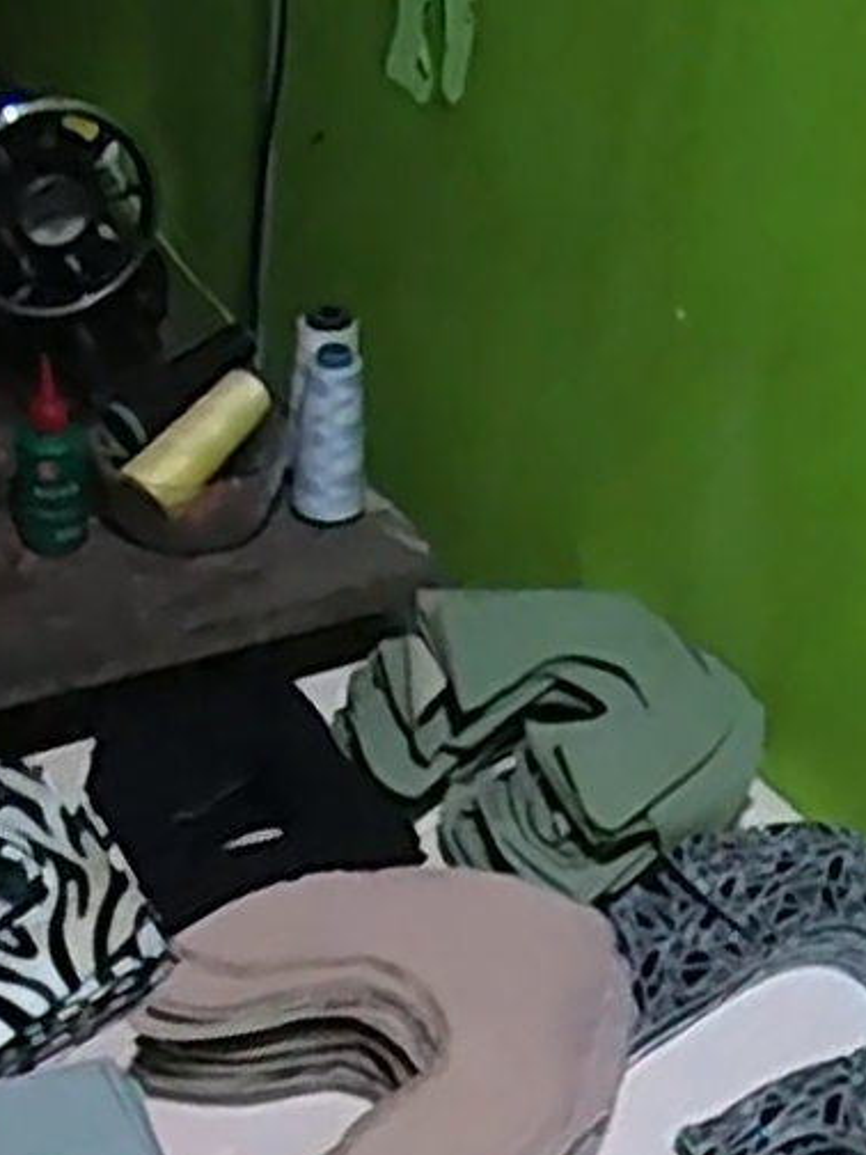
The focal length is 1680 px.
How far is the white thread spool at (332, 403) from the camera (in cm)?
106.4
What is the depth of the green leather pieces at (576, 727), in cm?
83.5
